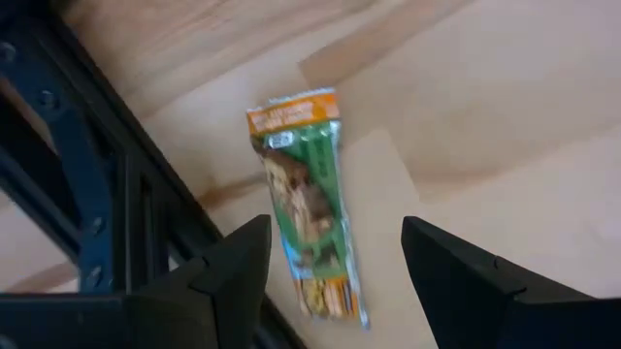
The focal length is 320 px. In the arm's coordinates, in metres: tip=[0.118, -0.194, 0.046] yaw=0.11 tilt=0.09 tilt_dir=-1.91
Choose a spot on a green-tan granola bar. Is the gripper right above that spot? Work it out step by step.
Green-tan granola bar: pixel (306, 208)
Spot straight below the gripper: (338, 176)
Offset right in the image ≈ -0.015 m
Offset up in the image ≈ -0.018 m
Image right, in the arm's axes = (cos(yaw), sin(yaw)) = (cos(0.11), sin(0.11)) = (0.994, 0.110)
Image up, in the arm's axes = (-sin(yaw), cos(yaw)) = (-0.110, 0.994)
Move = offset right × image right + offset up × image up = -0.015 × (0.994, 0.110) + (-0.018) × (-0.110, 0.994) = (-0.013, -0.020) m
Goal = tip + move = (0.118, -0.194) + (-0.013, -0.020) = (0.105, -0.214) m
Distance to move = √((-0.013)² + (-0.020)²) = 0.024 m
Lined up (within 0.02 m)? 0.024 ≥ 0.02, so no
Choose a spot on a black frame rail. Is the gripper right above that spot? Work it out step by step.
Black frame rail: pixel (92, 194)
Spot straight below the gripper: (338, 176)
Offset right in the image ≈ -0.098 m
Offset up in the image ≈ 0.006 m, ignoring height (the point only appears below the landing spot because of the viewpoint)
Image right, in the arm's axes = (cos(yaw), sin(yaw)) = (cos(0.11), sin(0.11)) = (0.994, 0.110)
Image up, in the arm's axes = (-sin(yaw), cos(yaw)) = (-0.110, 0.994)
Move = offset right × image right + offset up × image up = -0.098 × (0.994, 0.110) + 0.006 × (-0.110, 0.994) = (-0.098, -0.005) m
Goal = tip + move = (0.118, -0.194) + (-0.098, -0.005) = (0.020, -0.199) m
Distance to move = √((-0.098)² + (-0.005)²) = 0.098 m
Lined up (within 0.02 m)? 0.098 ≥ 0.02, so no
